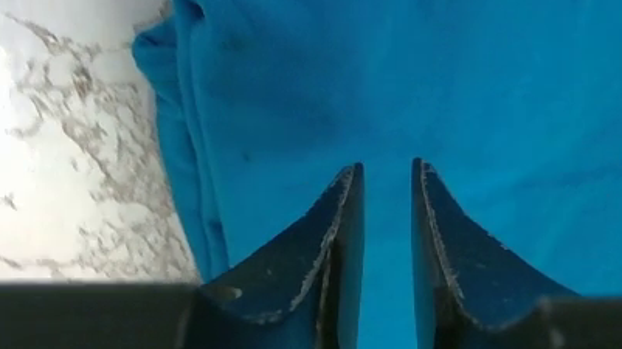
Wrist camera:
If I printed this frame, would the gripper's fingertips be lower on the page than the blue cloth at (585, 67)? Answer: yes
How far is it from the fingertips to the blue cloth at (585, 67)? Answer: about 0.085 meters
